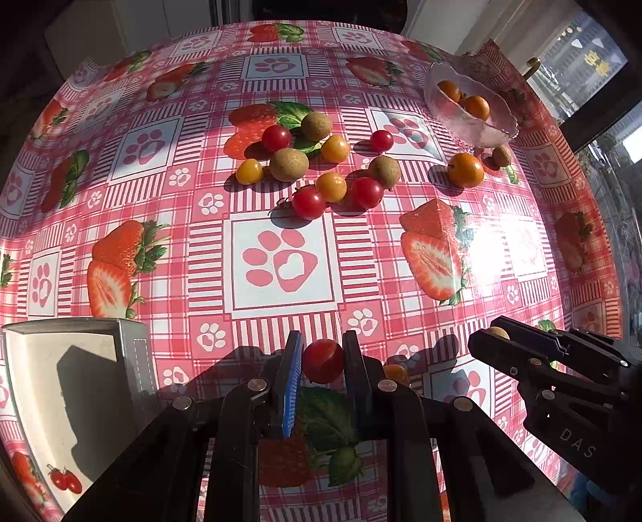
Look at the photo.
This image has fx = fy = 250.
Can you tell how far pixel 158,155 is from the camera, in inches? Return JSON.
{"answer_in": 6.7}

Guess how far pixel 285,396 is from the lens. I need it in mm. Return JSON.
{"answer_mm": 76}

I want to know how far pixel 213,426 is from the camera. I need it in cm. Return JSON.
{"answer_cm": 6.3}

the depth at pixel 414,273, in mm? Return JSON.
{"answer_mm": 176}

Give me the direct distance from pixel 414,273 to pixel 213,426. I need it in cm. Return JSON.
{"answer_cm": 16.1}

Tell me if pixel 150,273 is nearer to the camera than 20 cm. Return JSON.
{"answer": true}

